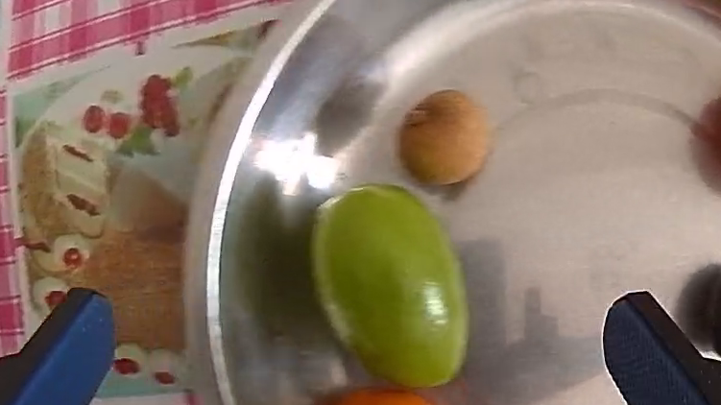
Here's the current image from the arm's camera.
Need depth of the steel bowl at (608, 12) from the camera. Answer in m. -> ~0.182 metres
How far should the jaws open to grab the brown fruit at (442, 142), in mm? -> ~25 millimetres
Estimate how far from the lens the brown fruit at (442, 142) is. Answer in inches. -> ~6.2 inches
